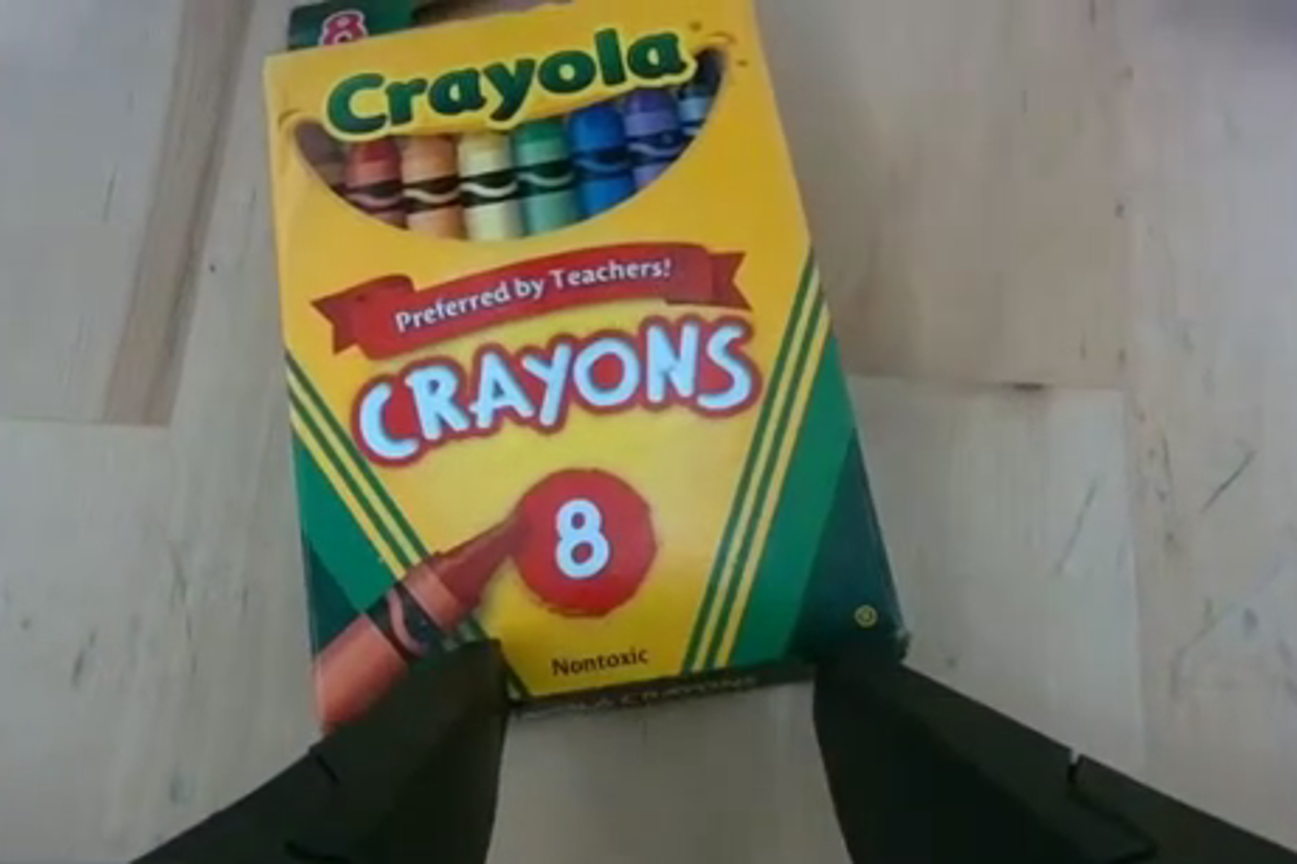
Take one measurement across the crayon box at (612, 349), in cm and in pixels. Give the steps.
True size ~ 6.5 cm
Endpoints: (291, 397), (828, 318)
Apparent size = sqrt((828 - 291)**2 + (397 - 318)**2) = 543 px
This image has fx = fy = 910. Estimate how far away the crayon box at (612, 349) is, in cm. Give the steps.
Depth = focal length * true size / apparent size = 910 * 6.5 / 543 = 10.9 cm
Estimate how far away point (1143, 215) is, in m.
0.123
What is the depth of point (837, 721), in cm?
9.9
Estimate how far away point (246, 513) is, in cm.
12.0
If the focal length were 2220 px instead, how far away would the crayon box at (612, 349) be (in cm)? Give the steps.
Depth = focal length * true size / apparent size = 2220 * 6.5 / 543 = 26.6 cm
